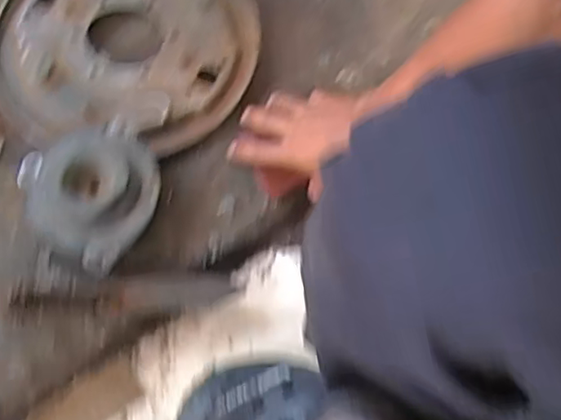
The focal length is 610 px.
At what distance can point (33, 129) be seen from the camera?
634mm

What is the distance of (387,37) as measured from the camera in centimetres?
73.6

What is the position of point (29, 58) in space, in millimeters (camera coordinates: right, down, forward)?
(-285, -173, 665)

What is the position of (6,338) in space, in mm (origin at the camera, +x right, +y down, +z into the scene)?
(-252, 119, 541)

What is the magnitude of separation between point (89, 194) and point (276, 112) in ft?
0.693

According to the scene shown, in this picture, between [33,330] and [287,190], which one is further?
[287,190]

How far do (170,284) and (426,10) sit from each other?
44.8cm

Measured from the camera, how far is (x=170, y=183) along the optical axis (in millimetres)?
642

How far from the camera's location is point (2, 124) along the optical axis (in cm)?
63.9

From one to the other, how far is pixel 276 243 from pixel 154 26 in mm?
286

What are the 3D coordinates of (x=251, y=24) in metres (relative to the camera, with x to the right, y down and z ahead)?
(-0.034, -0.212, 0.698)

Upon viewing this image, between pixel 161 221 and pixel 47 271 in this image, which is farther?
pixel 161 221

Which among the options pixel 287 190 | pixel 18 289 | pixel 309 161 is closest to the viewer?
pixel 18 289

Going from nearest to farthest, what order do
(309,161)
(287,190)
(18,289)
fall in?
(18,289), (309,161), (287,190)

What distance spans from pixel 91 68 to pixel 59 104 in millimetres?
69

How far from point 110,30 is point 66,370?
15.18 inches

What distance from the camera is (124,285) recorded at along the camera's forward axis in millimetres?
571

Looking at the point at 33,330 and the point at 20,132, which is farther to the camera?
the point at 20,132

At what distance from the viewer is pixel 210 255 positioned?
0.622m

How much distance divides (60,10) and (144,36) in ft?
0.344

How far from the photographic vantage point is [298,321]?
0.626 meters

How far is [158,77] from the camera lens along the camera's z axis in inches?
26.14

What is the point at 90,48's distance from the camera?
0.676 metres
